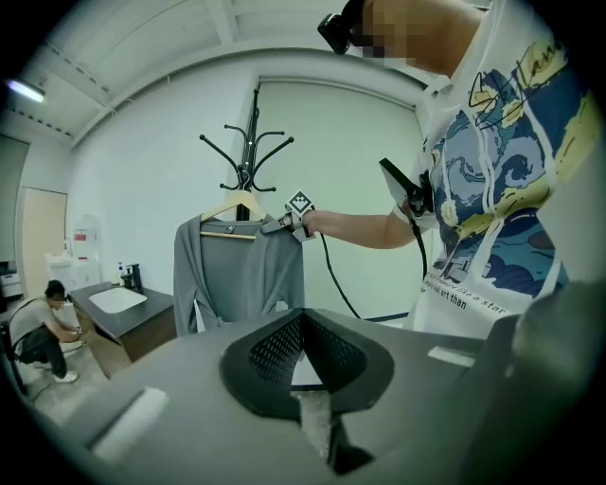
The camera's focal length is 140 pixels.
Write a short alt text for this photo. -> A person in a colourful printed shirt handles a grey cardigan near a black coat stand while someone else squats in the background.
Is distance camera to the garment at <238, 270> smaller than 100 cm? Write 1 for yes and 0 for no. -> 1
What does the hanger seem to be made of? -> Light-coloured wood
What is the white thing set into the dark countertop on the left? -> A sink basin
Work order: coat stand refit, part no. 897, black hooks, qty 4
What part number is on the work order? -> 897
